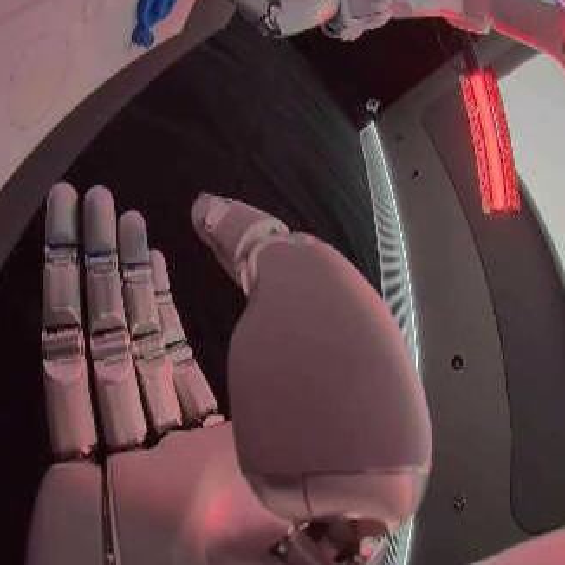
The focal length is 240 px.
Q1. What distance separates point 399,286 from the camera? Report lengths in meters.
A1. 1.79m

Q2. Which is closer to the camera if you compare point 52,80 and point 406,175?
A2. point 52,80

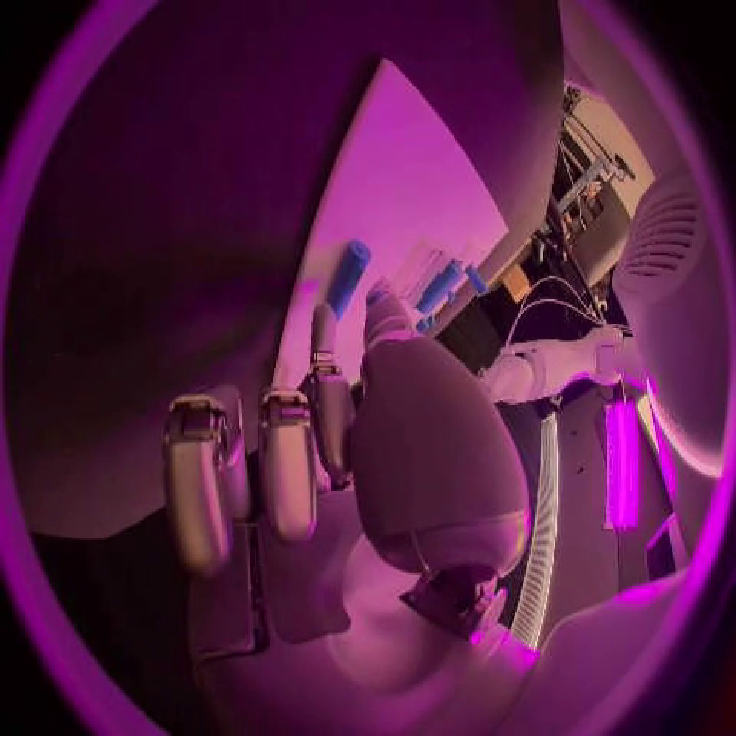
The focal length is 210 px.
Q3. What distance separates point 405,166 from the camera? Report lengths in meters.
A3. 0.09m

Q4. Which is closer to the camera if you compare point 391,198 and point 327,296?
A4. point 391,198

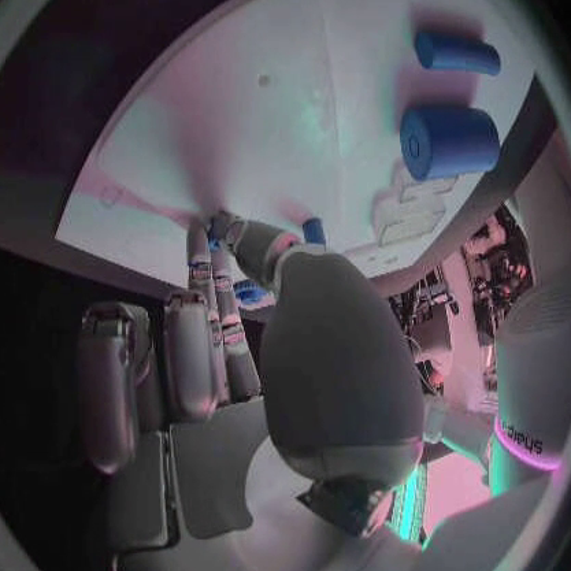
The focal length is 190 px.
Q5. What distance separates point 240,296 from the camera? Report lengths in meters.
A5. 0.27m

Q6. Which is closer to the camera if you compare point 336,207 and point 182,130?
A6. point 182,130

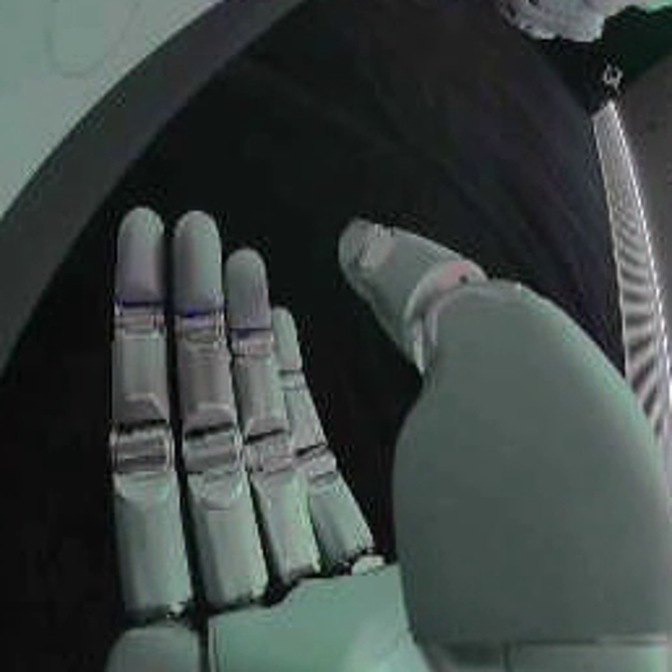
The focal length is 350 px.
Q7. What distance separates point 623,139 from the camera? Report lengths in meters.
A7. 1.86m

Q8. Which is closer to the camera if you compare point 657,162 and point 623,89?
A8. point 657,162

